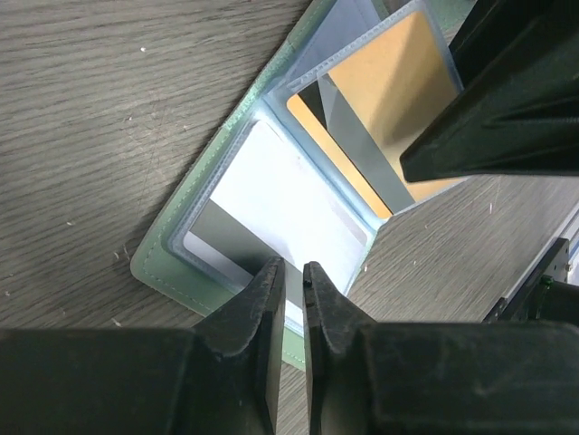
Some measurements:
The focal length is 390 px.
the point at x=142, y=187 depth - 0.13 m.
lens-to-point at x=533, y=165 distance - 0.14 m.
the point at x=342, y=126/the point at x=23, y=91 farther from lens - The point at x=342, y=126.
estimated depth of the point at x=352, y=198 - 0.18 m.
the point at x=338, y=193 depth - 0.17 m.
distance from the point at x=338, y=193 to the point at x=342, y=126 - 0.04 m.
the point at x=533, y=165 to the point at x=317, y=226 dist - 0.08 m.
